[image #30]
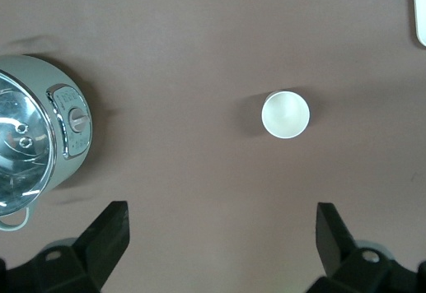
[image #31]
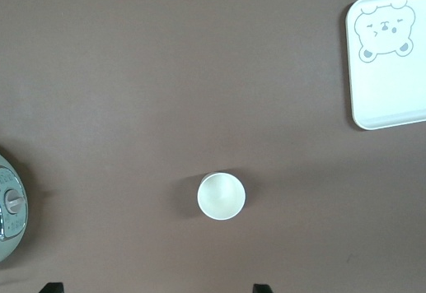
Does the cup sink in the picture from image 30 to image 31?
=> Yes.
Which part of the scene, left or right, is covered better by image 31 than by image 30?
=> Right.
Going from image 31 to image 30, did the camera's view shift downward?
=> Yes.
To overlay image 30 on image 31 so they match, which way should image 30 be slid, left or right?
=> Left.
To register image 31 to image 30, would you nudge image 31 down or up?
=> Up.
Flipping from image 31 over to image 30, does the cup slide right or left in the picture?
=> Right.
